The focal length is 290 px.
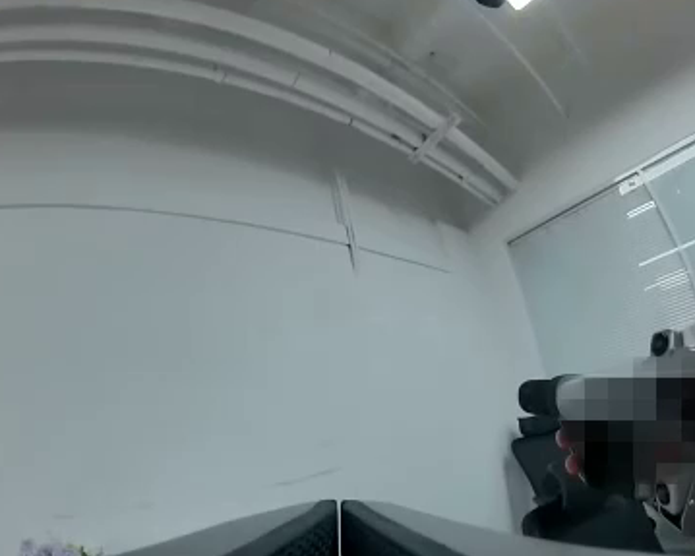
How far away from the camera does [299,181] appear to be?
1.548 meters

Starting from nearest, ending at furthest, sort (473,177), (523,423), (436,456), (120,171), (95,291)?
(95,291) < (120,171) < (436,456) < (523,423) < (473,177)

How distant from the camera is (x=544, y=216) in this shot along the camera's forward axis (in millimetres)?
1847

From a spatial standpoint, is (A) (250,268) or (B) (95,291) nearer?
(B) (95,291)

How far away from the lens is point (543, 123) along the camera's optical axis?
1.925 m

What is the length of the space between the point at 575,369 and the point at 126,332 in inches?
90.23

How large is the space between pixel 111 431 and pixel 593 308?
2399 millimetres

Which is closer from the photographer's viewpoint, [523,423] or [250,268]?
[250,268]

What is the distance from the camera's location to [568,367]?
1548 mm

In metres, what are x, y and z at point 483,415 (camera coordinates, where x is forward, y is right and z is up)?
(1.498, 0.816, -0.777)

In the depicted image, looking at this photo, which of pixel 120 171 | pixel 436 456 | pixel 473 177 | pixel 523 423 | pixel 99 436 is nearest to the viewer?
pixel 99 436

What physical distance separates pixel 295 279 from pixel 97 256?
0.746m

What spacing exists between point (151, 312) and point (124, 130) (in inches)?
35.98

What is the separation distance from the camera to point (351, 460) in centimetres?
96.2

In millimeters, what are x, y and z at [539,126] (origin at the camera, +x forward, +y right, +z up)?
(1945, 1382, 1186)

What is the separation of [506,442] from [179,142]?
8.060 feet

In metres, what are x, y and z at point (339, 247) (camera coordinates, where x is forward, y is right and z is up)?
(1.467, -0.038, 0.153)

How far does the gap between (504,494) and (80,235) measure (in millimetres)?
2437

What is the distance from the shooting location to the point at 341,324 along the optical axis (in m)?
1.247

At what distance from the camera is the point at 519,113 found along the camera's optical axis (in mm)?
2078

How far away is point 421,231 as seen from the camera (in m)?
1.963

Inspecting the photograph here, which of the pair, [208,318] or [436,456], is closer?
[208,318]

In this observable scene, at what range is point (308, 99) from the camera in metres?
1.323
